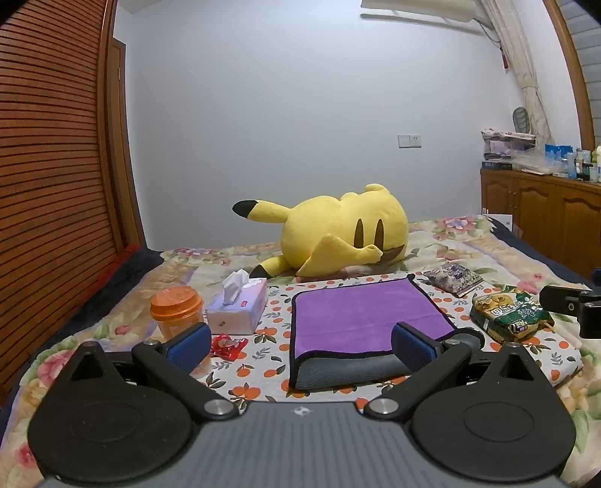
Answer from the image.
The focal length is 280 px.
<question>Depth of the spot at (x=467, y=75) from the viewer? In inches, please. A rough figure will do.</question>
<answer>roughly 60 in</answer>
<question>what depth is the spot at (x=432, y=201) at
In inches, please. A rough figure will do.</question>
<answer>roughly 72 in</answer>
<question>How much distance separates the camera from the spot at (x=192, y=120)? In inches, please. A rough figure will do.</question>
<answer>roughly 65 in</answer>
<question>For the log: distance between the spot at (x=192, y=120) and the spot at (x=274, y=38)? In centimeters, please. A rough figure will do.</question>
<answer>roughly 82 cm</answer>
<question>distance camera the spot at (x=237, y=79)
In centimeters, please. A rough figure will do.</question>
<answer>roughly 157 cm</answer>
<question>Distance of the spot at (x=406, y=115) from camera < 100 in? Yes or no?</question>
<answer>yes</answer>
